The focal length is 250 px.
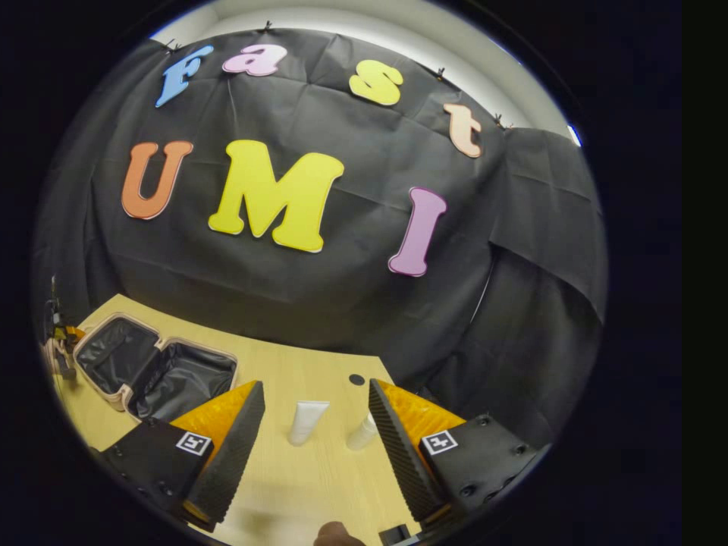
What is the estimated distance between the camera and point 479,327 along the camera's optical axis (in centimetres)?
92.0

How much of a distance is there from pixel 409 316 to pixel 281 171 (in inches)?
27.62

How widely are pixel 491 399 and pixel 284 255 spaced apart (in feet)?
3.402

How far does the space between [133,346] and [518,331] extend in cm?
128.2

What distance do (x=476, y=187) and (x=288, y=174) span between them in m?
0.698

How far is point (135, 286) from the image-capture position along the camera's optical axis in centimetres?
54.6

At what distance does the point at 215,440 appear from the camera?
5.9cm

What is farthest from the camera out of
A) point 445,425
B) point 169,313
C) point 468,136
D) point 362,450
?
point 468,136

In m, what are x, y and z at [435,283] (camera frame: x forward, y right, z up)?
(0.849, 0.269, -0.045)

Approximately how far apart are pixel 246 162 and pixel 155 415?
785 mm

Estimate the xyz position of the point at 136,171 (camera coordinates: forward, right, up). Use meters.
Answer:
(0.454, -0.775, 0.431)

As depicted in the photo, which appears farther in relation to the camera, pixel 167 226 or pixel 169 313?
pixel 169 313

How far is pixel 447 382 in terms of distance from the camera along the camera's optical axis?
95.3 centimetres

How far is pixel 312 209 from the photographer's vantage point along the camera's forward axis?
632 millimetres

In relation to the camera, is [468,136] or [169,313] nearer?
[169,313]

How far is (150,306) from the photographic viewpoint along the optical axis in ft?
1.906

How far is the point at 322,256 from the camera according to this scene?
66.9cm

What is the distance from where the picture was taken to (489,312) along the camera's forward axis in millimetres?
905

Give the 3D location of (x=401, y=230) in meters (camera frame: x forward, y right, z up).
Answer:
(0.707, 0.118, 0.145)

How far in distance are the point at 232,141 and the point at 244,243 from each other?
381mm

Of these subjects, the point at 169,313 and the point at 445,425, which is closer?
the point at 445,425

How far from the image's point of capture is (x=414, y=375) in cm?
96.2

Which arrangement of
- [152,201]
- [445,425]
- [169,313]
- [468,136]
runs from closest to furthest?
[445,425] < [152,201] < [169,313] < [468,136]
